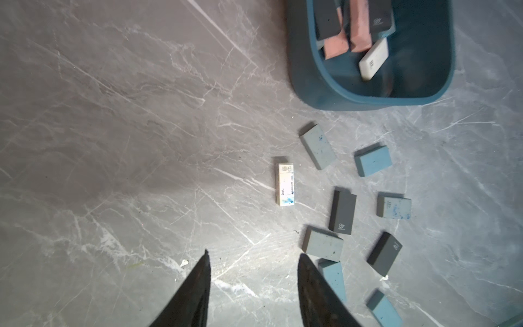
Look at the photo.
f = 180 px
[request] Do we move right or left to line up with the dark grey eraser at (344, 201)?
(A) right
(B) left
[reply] (A)
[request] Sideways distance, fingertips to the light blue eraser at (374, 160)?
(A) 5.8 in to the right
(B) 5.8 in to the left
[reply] (A)
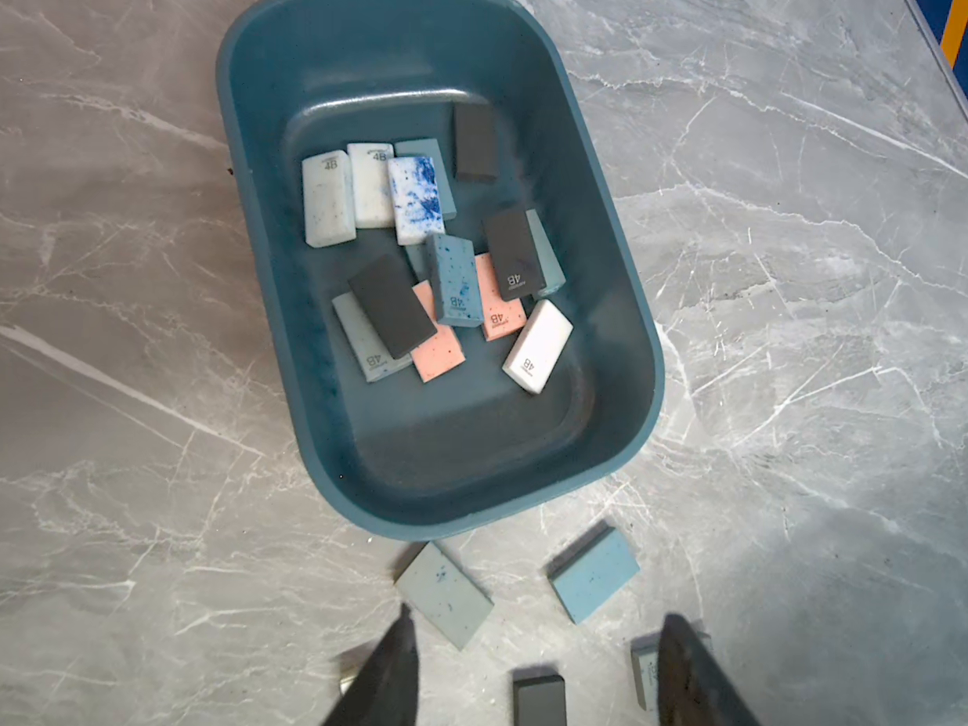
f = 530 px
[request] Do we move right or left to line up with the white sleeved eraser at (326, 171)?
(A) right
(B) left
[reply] (B)
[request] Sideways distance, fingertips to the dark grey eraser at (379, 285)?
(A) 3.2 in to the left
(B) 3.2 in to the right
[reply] (A)
